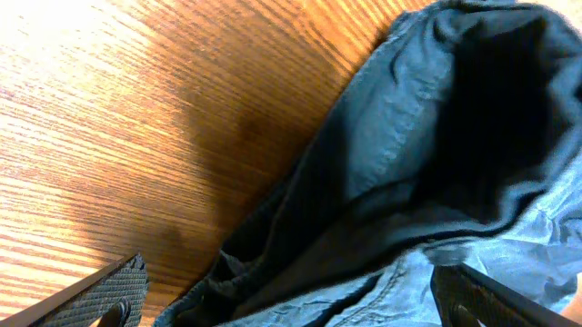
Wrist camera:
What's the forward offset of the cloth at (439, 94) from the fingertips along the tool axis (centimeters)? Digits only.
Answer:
6.7
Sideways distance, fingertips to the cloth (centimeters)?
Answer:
7.0 to the right
